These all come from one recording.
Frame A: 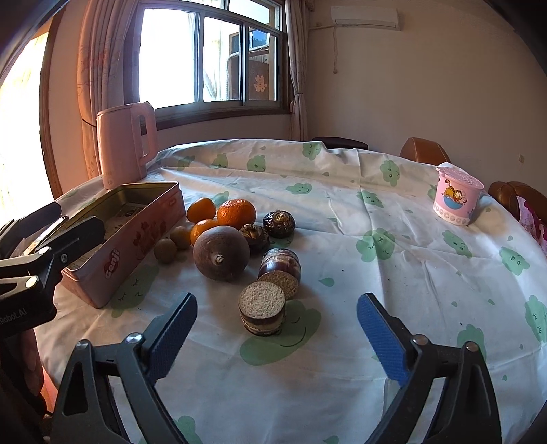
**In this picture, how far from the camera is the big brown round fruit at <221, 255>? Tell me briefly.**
Maybe 159 millimeters.

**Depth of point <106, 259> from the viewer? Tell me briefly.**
About 152 millimeters from the camera.

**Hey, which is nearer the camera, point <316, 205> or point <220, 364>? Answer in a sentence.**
Point <220, 364> is closer to the camera.

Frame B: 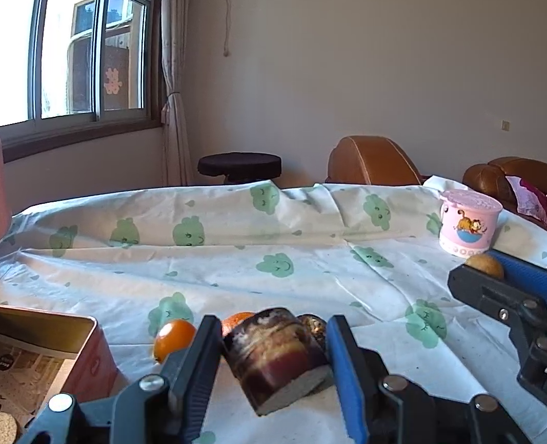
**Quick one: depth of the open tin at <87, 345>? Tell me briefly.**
Depth: 164 millimeters.

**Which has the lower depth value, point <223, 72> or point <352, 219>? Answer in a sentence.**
Point <352, 219> is the nearer one.

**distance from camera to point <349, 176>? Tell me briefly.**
About 1609 millimeters.

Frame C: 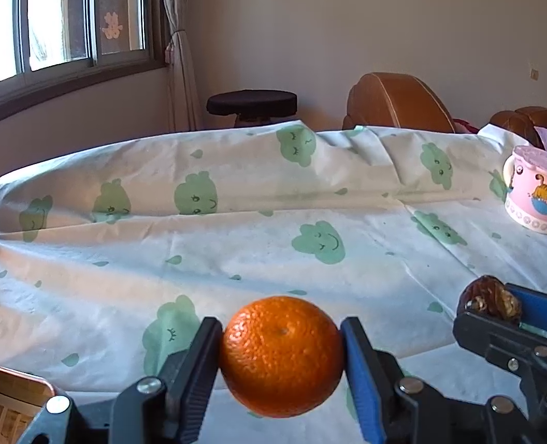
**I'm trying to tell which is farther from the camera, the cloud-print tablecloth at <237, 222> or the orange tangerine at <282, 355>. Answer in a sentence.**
My answer is the cloud-print tablecloth.

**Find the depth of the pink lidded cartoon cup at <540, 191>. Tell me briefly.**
Close to 269 millimeters.

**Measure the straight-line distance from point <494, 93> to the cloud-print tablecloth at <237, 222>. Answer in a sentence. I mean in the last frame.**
That's roughly 2688 millimeters.

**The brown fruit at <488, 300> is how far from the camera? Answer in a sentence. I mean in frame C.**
The camera is 119 millimeters from the brown fruit at <488, 300>.

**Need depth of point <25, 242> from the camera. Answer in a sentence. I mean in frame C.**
It's 256 millimeters away.

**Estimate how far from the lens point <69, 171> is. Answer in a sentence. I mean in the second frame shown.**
Point <69, 171> sits about 1324 millimeters away.

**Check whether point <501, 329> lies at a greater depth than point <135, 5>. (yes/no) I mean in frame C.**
No

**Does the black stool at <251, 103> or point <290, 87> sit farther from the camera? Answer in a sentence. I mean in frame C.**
Point <290, 87> is further away.

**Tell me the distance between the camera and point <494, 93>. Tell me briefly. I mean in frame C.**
Roughly 1954 millimeters.

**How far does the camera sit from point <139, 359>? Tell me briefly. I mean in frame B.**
Estimated at 215 millimeters.

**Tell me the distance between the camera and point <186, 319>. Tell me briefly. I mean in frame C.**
Maybe 194 millimeters.

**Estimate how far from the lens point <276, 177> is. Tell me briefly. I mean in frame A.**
Around 404 millimeters.

